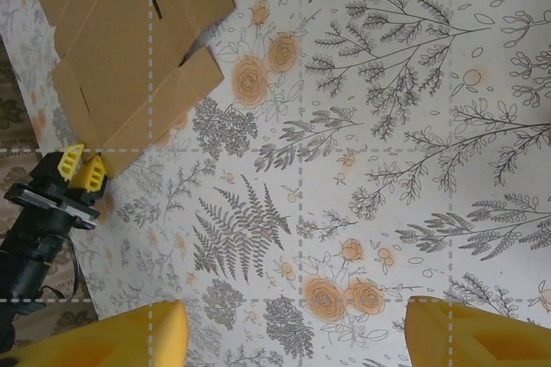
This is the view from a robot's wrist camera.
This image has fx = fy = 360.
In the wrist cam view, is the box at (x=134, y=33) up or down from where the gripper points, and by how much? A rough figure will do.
2in up.

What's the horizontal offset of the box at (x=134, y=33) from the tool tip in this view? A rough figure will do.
6in left.

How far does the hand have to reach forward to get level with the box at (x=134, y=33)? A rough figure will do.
13in.

